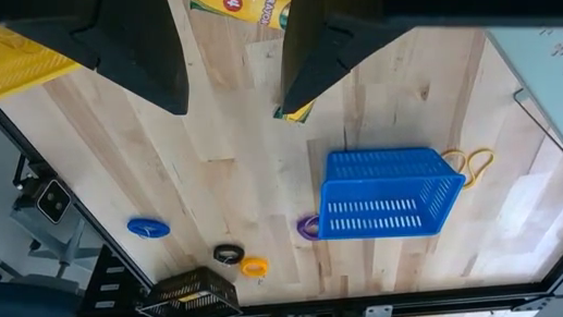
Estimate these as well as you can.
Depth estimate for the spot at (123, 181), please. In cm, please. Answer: About 44 centimetres
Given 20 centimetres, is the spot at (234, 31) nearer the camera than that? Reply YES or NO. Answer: NO
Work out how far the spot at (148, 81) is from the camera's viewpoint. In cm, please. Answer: About 8 centimetres
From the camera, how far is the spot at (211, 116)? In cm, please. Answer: About 38 centimetres
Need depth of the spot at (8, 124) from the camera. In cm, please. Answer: About 37 centimetres
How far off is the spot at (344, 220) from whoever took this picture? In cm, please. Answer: About 46 centimetres
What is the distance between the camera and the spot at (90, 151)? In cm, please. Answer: About 40 centimetres
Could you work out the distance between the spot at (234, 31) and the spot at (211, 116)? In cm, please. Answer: About 10 centimetres
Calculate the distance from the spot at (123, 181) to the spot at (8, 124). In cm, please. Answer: About 14 centimetres
